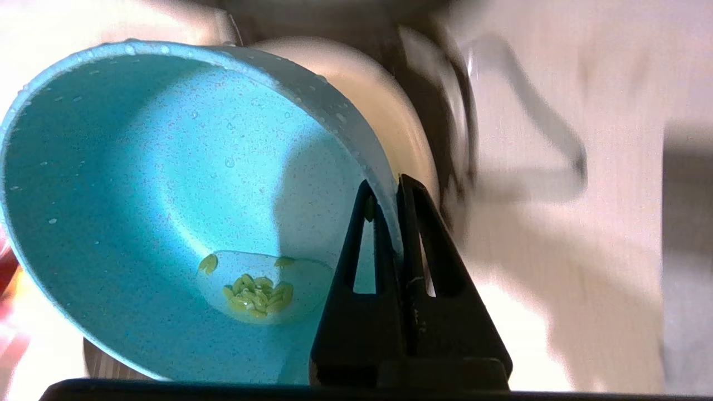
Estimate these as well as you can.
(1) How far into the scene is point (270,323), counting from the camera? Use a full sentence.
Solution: Looking through the camera, point (270,323) is about 7.1 in away.
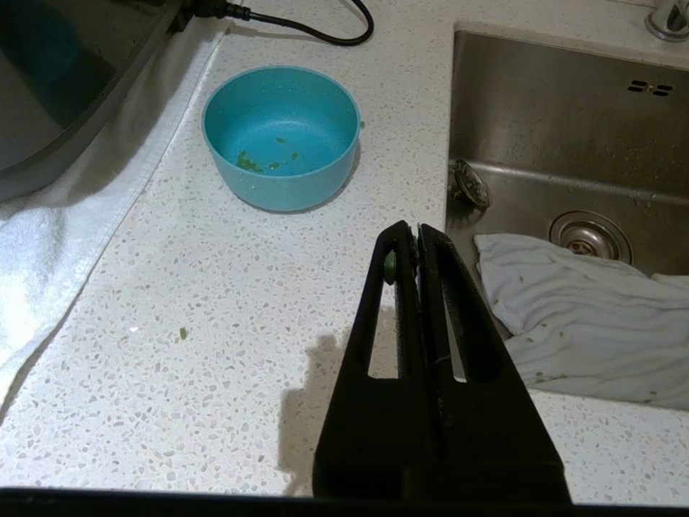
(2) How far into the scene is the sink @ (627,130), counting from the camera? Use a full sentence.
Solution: Looking through the camera, the sink @ (627,130) is about 19.4 in away.
